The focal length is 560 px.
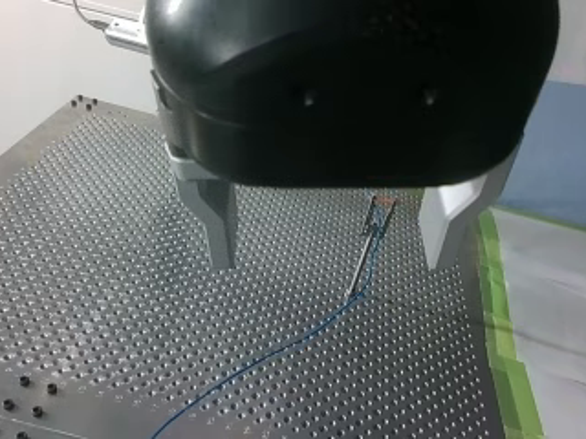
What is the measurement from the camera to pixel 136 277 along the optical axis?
743mm

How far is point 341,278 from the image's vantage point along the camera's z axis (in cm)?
82.9

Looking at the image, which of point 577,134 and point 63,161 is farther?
point 577,134

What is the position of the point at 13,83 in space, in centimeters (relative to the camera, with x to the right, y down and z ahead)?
(-81.5, -39.8, 163.7)

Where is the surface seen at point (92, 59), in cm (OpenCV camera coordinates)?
(-56.0, -44.7, 157.1)

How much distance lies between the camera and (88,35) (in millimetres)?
1537

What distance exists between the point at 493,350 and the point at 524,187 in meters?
0.595

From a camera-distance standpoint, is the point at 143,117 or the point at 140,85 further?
the point at 140,85

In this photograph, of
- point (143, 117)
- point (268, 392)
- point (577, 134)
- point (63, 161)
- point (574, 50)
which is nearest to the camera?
point (268, 392)

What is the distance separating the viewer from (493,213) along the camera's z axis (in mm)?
1109

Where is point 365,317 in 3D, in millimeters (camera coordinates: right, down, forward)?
(101, 137, 771)

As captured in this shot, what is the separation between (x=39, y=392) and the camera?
1.876 feet

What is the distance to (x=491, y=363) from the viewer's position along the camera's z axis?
2.465ft

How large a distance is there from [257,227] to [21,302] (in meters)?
0.363

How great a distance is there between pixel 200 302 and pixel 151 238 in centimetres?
14.7

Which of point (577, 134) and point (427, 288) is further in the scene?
point (577, 134)

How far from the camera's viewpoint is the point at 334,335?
28.73 inches

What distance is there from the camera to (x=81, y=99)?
112.3 cm

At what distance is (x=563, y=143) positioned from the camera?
4.405 ft

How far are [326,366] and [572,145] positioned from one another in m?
0.970

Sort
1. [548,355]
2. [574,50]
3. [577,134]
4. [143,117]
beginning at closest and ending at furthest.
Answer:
[548,355] → [143,117] → [577,134] → [574,50]

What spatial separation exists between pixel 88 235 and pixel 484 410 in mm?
578

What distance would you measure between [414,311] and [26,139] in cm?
70.6
